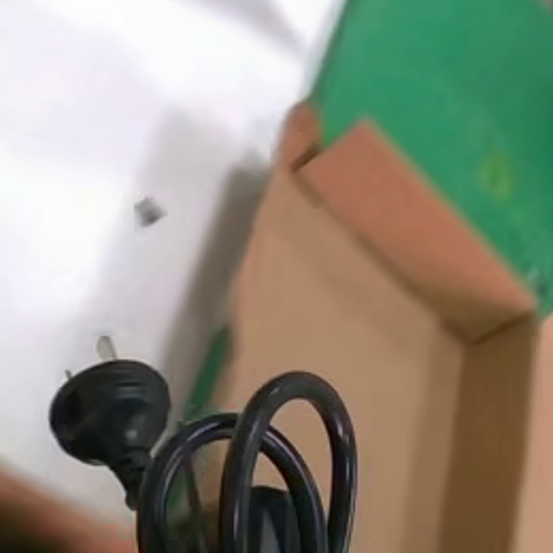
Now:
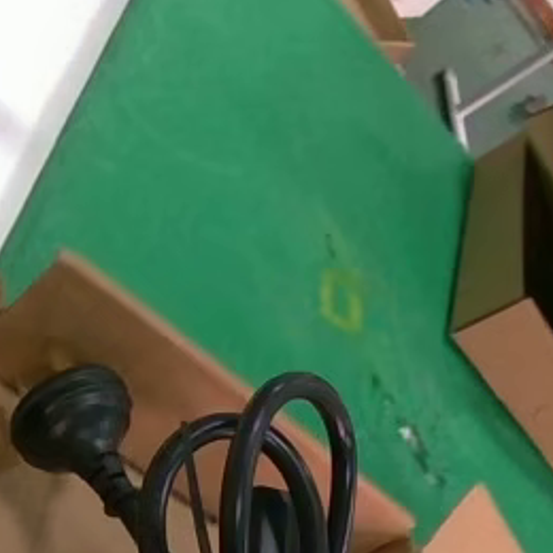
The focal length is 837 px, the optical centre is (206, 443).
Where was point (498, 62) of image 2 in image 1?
out of view
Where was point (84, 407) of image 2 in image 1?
moved
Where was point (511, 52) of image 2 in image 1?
out of view
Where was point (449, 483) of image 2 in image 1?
out of view
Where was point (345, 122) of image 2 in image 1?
[505, 49]
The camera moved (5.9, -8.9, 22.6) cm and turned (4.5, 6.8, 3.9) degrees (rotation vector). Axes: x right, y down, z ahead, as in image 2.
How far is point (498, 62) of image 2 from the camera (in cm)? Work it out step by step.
Match in image 1: out of view, so can't triangulate
Depth by eye ≈ 383.2 cm
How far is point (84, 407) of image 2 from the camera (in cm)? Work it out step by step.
Match in image 1: it moved, so can't triangulate
Depth by eye ≈ 22.7 cm
